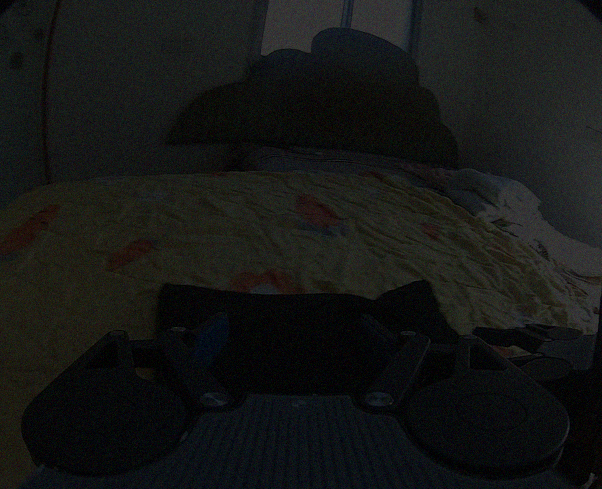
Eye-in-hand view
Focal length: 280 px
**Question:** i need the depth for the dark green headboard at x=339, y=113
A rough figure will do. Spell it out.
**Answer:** one hundred forty-four centimetres

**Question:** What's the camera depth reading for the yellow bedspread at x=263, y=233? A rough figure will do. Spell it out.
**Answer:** forty-four centimetres

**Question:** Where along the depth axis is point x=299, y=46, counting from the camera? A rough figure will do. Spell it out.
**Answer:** one hundred twenty-four centimetres

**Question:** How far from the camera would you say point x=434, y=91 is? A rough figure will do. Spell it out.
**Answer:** one hundred fifty-eight centimetres

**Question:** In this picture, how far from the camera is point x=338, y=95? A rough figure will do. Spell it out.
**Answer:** one hundred thirty-eight centimetres

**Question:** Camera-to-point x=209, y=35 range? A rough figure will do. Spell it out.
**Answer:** one hundred three centimetres

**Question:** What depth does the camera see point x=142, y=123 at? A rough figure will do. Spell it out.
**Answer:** one hundred thirteen centimetres

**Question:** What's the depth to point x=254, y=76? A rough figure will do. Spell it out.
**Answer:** one hundred nineteen centimetres

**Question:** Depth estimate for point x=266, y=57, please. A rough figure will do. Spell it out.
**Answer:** one hundred sixteen centimetres

